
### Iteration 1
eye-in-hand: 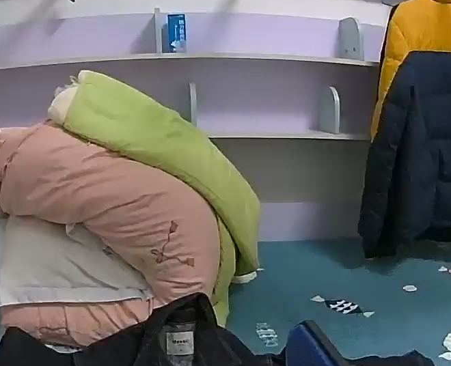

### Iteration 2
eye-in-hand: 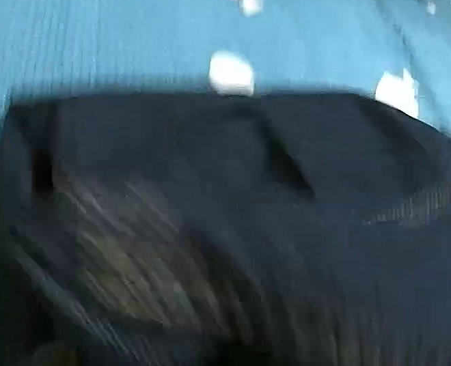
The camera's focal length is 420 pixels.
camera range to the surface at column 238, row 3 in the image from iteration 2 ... 41.6 cm.
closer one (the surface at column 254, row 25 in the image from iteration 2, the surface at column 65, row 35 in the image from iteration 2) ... The surface at column 65, row 35 in the image from iteration 2.
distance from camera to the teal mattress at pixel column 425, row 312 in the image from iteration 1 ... 96.4 cm.
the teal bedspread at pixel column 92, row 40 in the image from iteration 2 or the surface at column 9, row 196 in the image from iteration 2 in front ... The surface at column 9, row 196 in the image from iteration 2.
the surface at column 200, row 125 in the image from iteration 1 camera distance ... 126.9 cm.
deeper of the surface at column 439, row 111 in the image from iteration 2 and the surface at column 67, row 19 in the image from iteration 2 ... The surface at column 439, row 111 in the image from iteration 2.
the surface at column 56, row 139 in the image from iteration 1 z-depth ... 78.4 cm.
